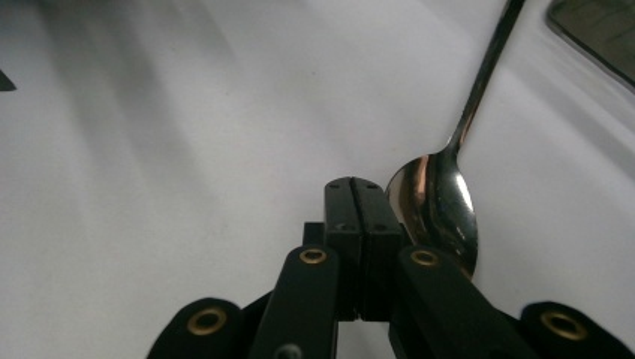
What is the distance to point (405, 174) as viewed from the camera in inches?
4.25

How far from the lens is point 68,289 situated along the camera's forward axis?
0.118 m

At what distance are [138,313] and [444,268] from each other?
0.104 meters

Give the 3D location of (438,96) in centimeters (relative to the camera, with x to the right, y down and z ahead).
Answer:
(5.0, -3.5, 13.4)

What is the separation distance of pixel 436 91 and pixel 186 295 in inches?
4.91

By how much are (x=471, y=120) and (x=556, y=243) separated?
2.08 inches

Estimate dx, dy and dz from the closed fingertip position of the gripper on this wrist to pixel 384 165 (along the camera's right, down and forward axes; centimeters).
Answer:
(1.7, -1.4, 1.2)

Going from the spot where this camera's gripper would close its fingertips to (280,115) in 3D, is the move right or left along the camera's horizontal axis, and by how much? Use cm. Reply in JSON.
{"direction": "left", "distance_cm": 2.4}

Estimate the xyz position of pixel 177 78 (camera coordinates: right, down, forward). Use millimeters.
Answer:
(-65, -48, 152)

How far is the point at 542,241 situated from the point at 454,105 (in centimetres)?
6.0

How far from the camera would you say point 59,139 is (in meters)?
0.145

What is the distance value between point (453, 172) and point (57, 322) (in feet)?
0.488

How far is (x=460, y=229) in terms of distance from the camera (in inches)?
3.85

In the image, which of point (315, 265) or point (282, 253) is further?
point (282, 253)

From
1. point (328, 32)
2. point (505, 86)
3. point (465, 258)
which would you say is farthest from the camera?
point (328, 32)

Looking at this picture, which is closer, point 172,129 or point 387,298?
point 387,298

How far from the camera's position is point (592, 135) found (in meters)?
0.121

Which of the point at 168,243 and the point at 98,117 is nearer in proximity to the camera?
the point at 168,243

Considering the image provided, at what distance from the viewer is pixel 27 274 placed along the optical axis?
0.400 ft

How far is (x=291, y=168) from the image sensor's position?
0.420 ft

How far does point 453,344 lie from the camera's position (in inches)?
1.83

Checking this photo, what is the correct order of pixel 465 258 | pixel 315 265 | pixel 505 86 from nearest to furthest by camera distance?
1. pixel 315 265
2. pixel 465 258
3. pixel 505 86

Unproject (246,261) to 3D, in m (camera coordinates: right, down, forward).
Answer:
(-0.025, 0.029, 0.116)

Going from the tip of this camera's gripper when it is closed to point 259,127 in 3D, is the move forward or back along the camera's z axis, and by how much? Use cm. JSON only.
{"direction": "forward", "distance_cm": 2.5}

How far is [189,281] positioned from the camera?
0.376 ft

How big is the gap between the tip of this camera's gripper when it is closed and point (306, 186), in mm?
19

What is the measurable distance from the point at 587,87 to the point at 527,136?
35 mm
